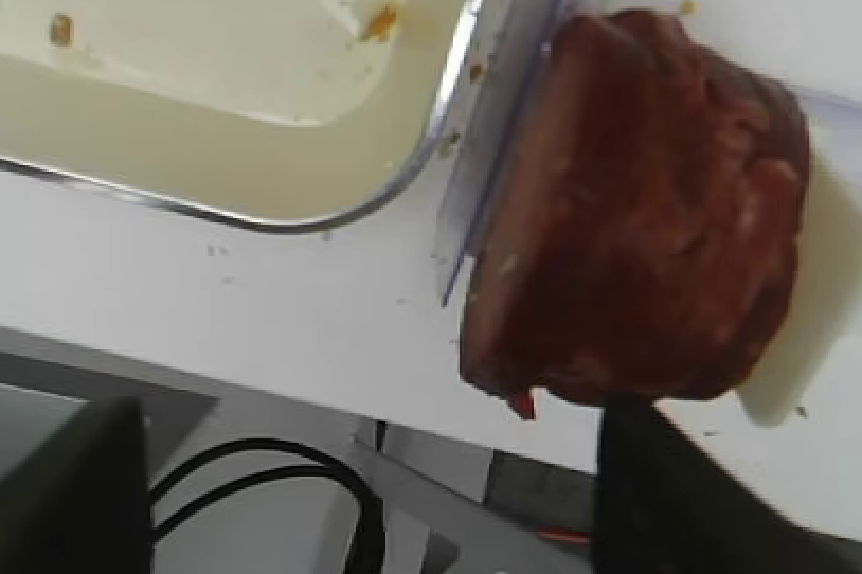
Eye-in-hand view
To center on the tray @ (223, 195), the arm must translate left.
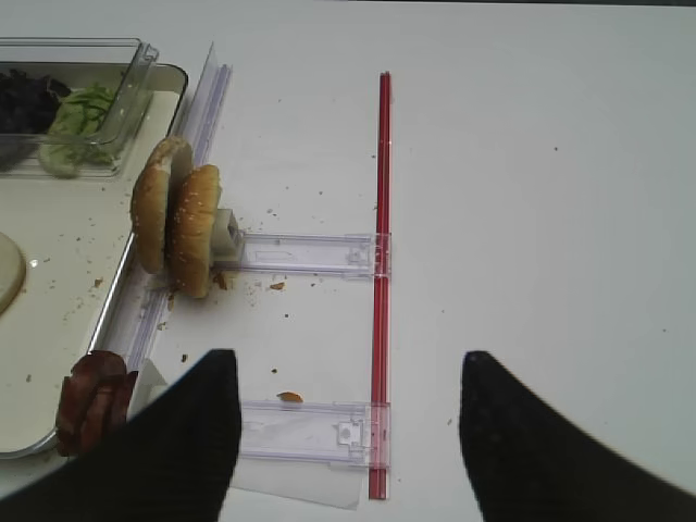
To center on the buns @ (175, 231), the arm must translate left.
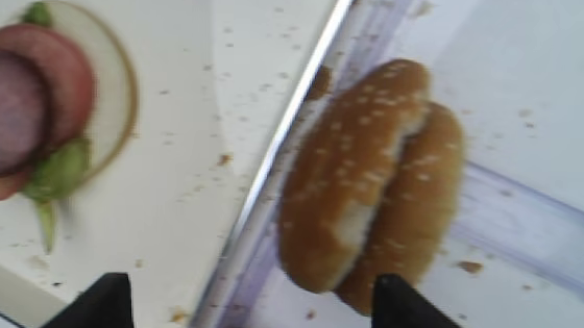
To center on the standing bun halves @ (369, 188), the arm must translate right.
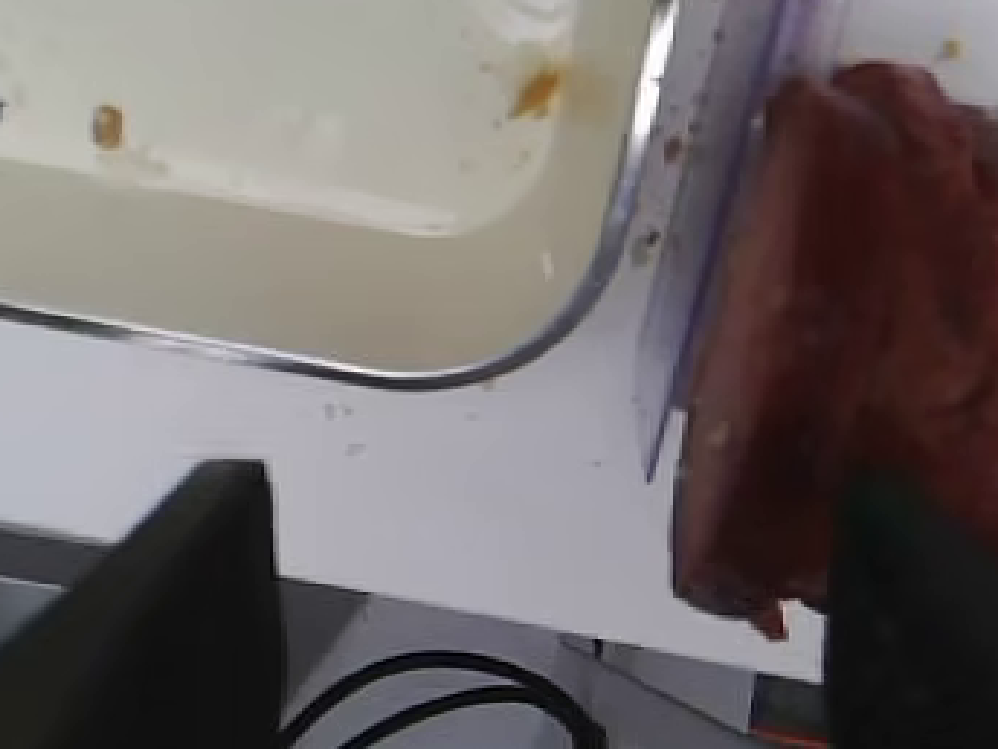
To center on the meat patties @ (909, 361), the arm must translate right.
